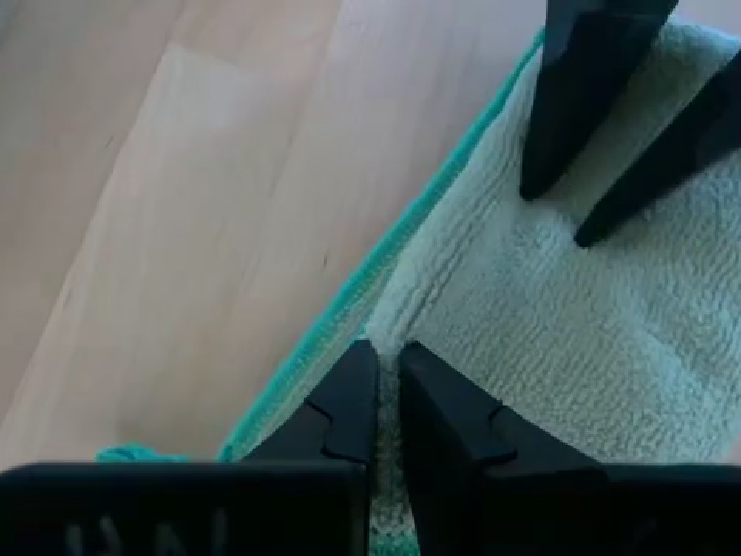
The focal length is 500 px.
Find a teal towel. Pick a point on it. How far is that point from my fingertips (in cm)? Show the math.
Where the fingertips would meet: at (386, 370), depth ~ 11.0 cm
Teal towel: at (621, 334), depth ~ 12.7 cm
Ahead = object depth - fingertip depth = 12.7 - 11.0 = 1.7 cm
Right of the fingertips ~ 6.2 cm
Down from the fingertips ~ -0.6 cm
Distance = sqrt(ahead**2 + right**2 + down**2) = sqrt(1.7**2 + 6.2**2 + (-0.6)**2) = 6.5 cm
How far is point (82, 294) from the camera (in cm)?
14.0
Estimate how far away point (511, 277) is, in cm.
12.7
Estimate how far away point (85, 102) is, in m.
0.15
